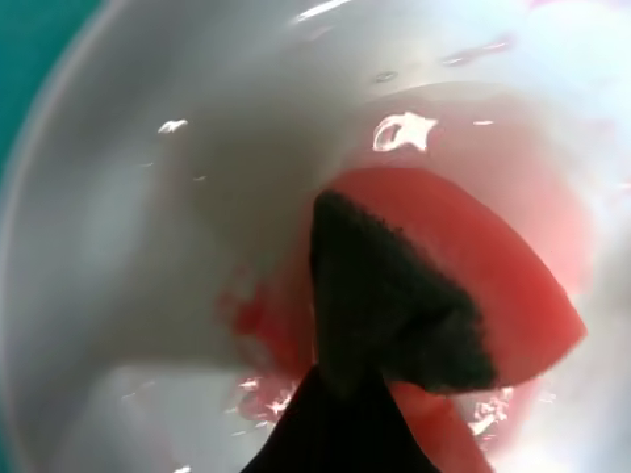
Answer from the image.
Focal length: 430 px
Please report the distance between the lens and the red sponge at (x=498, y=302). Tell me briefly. Close to 103 mm.
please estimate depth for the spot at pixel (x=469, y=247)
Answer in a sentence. Its depth is about 99 mm.
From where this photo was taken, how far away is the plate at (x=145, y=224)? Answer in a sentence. That's 98 mm.
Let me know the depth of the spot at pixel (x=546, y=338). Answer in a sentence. It's roughly 108 mm from the lens.
